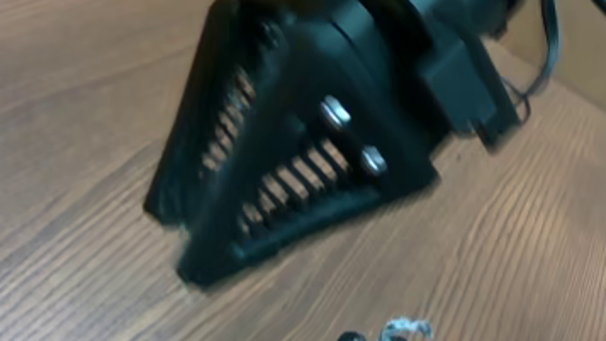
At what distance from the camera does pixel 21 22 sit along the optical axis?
1.962 feet

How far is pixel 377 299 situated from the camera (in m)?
0.479

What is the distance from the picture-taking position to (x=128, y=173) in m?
0.500

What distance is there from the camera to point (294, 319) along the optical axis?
44.4 centimetres

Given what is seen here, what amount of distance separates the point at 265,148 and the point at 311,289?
0.335 metres

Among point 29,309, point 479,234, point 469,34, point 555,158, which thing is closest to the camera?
point 469,34

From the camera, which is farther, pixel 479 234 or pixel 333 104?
pixel 479 234

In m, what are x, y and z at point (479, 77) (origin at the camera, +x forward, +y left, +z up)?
(0.148, -0.049, 0.026)

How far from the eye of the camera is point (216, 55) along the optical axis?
0.611 ft

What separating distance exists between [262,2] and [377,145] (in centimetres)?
5.8

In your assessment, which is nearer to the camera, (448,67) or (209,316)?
(448,67)

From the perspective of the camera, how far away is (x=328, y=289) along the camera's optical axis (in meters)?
0.473

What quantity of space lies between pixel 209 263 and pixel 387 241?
38.1 cm

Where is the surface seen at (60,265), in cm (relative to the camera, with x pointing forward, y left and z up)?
(42.6, 17.3, -6.9)

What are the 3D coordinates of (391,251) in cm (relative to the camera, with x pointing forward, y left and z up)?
(52.0, -8.5, -7.7)

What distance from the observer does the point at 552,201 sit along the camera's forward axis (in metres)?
0.644

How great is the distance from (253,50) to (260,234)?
64 mm

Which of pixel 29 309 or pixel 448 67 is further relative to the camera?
pixel 29 309

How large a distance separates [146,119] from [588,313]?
481mm

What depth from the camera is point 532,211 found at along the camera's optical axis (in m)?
0.619

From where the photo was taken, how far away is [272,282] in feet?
1.518

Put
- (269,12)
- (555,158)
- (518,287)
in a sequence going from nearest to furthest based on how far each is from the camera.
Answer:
(269,12)
(518,287)
(555,158)

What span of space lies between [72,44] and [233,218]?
1.657 ft
